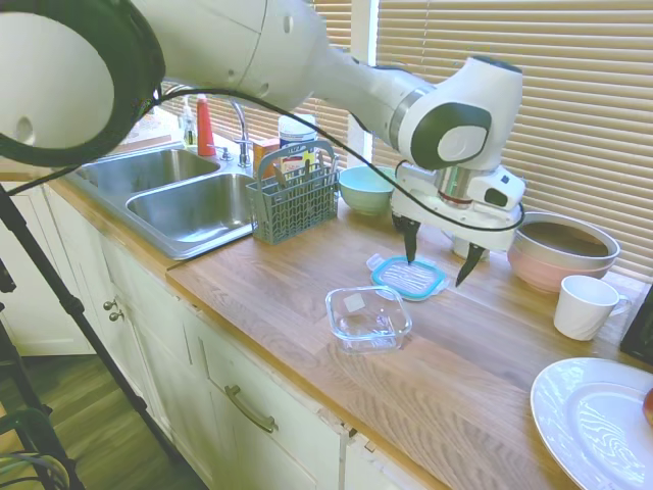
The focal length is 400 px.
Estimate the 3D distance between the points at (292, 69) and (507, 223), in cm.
38.0
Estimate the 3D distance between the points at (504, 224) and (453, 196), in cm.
8.0
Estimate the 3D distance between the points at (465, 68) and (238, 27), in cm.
29.3
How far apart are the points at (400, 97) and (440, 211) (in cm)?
20.3
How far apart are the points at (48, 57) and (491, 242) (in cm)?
55.3
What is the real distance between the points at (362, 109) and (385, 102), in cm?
4.1
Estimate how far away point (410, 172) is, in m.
0.622
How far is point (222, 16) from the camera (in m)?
0.293
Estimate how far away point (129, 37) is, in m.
0.243
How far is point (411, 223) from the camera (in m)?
0.669
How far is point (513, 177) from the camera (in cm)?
56.5
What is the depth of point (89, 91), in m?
0.226
